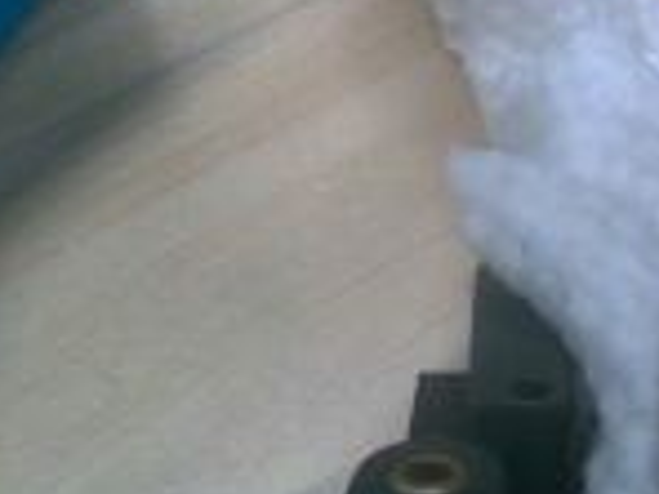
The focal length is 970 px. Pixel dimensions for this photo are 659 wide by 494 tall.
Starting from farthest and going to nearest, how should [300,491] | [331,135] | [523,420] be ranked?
[331,135] > [300,491] > [523,420]

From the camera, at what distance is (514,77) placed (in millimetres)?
103

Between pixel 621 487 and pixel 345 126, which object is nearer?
pixel 621 487

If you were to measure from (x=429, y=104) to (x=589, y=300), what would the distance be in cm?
6.0

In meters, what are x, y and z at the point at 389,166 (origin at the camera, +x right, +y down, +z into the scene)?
(0.008, -0.011, 0.130)

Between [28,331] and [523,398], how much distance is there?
0.067 m

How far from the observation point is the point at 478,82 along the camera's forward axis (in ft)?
0.364

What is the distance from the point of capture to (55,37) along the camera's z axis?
141 mm

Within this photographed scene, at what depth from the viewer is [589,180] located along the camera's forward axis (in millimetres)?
88

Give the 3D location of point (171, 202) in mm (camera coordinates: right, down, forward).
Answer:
(-19, -6, 128)

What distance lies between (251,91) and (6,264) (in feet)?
0.126

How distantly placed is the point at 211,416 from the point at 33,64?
0.186ft

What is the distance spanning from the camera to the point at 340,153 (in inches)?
5.16

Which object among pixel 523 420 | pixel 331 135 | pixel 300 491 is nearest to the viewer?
pixel 523 420

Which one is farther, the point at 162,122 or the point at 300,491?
the point at 162,122

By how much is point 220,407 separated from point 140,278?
20 millimetres

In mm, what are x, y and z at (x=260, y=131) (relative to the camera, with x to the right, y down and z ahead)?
(-9, -15, 133)

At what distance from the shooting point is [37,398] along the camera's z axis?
11.6 centimetres

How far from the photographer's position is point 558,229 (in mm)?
84

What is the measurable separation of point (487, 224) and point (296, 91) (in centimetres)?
5.4

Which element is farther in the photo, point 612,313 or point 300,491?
point 300,491

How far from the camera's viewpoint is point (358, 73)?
13.8 cm

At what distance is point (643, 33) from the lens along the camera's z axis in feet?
0.377
